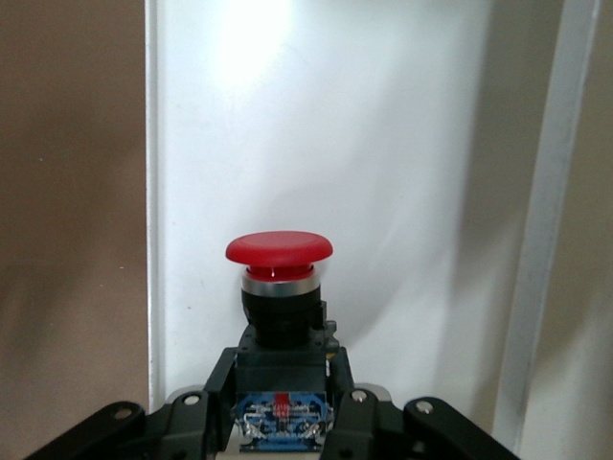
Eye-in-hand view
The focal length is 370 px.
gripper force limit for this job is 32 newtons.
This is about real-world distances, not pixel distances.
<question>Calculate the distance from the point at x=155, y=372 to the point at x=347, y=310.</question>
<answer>4.1 inches</answer>
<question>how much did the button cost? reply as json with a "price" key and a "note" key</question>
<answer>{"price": null, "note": "can't tell the price from a photo"}</answer>
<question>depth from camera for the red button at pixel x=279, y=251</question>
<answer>5.2 inches</answer>
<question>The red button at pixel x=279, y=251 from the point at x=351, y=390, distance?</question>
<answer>2.0 inches</answer>
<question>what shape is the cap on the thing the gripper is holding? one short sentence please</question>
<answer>it's round with a wide, mushroom-like top.</answer>
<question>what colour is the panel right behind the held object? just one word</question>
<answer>white</answer>
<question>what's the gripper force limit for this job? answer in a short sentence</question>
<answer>the gripper force limit is 32 newtons.</answer>
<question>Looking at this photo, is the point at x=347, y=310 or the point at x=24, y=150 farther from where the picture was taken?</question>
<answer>The point at x=24, y=150</answer>
